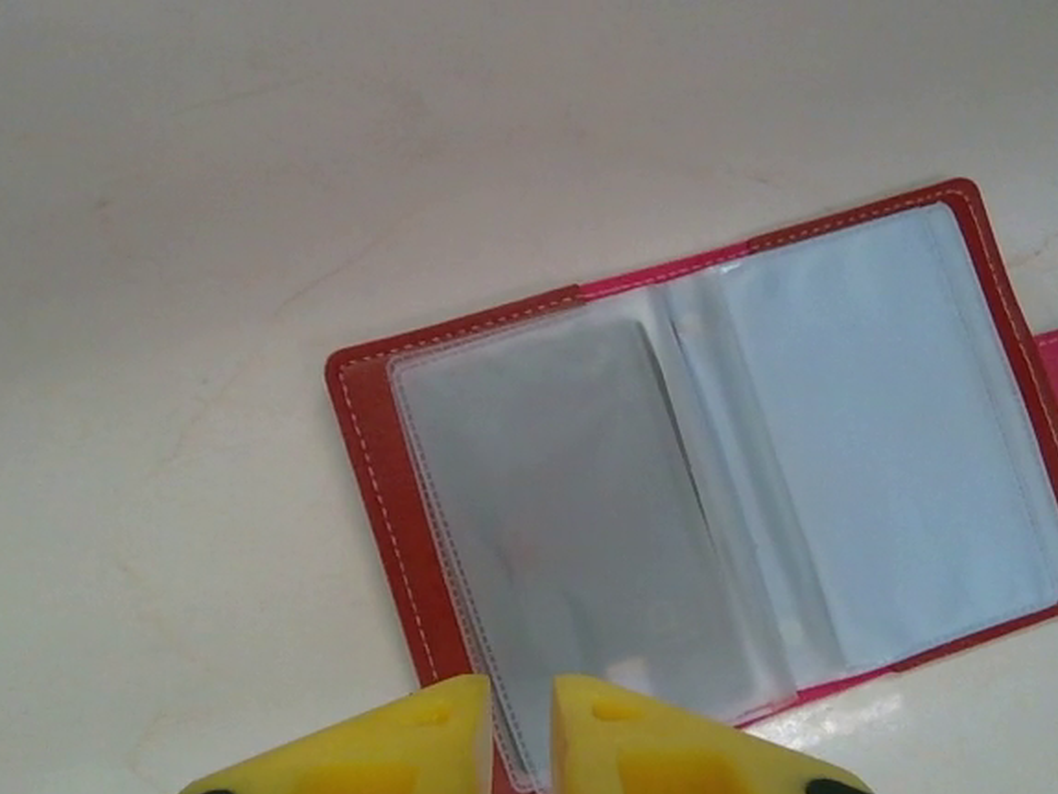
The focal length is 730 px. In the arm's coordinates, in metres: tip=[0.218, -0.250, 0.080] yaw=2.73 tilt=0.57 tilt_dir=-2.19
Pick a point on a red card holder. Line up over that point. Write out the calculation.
Red card holder: pixel (358, 373)
Spot straight below the gripper: (484, 633)
Gap right in the image ≈ -0.027 m
Gap up in the image ≈ 0.057 m
Image right, in the arm's axes = (cos(yaw), sin(yaw)) = (cos(2.73), sin(2.73)) = (-0.916, 0.400)
Image up, in the arm's axes = (-sin(yaw), cos(yaw)) = (-0.400, -0.916)
Move = gap right × image right + gap up × image up = -0.027 × (-0.916, 0.400) + 0.057 × (-0.400, -0.916) = (0.002, -0.063) m
Goal = tip + move = (0.218, -0.250) + (0.002, -0.063) = (0.220, -0.313) m
Distance to move = √(0.002² + (-0.063)²) = 0.063 m
Lined up before the move (within 0.02 m)? 0.063 ≥ 0.02, so no
